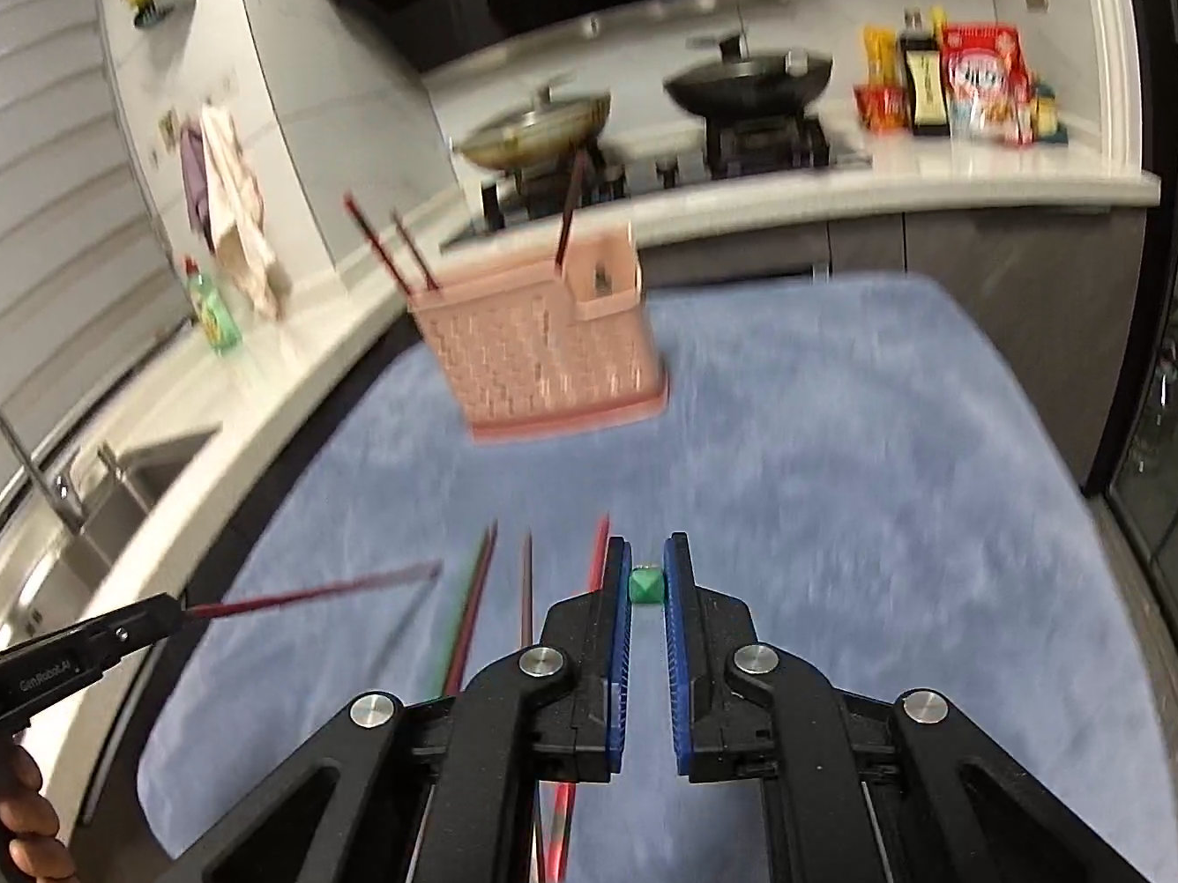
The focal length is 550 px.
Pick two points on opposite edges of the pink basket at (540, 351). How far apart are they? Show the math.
Actual span: about 16.0 cm
Opposite edges: (516, 253), (560, 433)
Span in the image = sqrt((560 - 516)^2 + (433 - 253)^2) = 185 px
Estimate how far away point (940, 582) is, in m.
0.270
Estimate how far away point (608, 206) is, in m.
0.834
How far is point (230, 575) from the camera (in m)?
0.448
